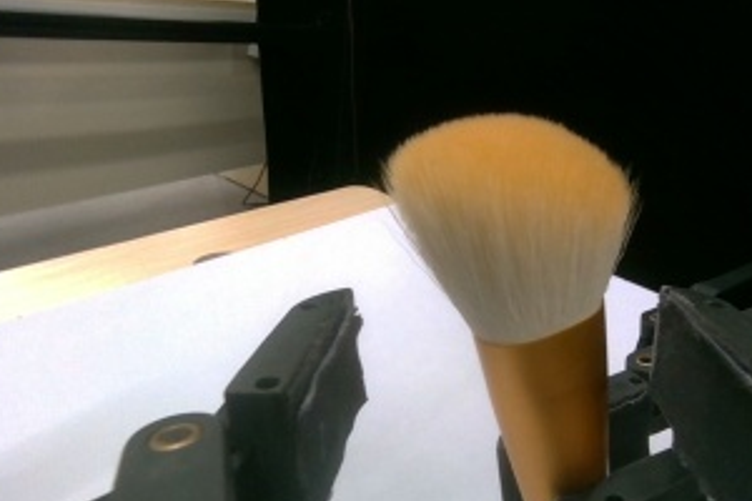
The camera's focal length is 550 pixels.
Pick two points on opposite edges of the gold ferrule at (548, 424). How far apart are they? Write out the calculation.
Physical span ≈ 1.8 cm
Edge pixels: (503, 436), (605, 411)
Apparent span = √((605 - 503)² + (436 - 411)²) = 105 px
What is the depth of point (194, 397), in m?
0.302
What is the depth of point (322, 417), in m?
0.076
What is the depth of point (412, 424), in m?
0.313
